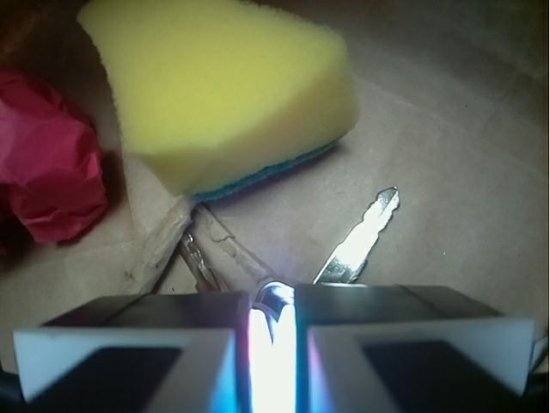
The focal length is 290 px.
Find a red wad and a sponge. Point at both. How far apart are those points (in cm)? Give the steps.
Red wad: at (47, 164), depth ≈ 6.1 cm
Sponge: at (224, 86), depth ≈ 5.1 cm
Gap in the image plane ≈ 4.3 cm
Depth gap = 6.1 − 5.1 = 1.0 cm
Distance = √(gap in the image plane² + depth gap²) = √(4.3² + 1.0²) = 4.4 cm
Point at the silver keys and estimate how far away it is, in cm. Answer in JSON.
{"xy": [361, 237], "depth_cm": 7.7}
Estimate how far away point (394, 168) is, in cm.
7.8
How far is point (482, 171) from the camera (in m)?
0.073
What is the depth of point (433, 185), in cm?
7.5
